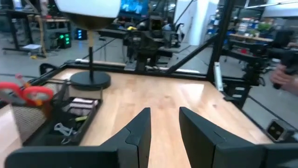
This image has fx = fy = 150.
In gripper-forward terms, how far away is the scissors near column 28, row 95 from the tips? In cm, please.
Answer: 12 centimeters
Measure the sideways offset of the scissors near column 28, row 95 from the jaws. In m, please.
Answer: 0.20 meters left
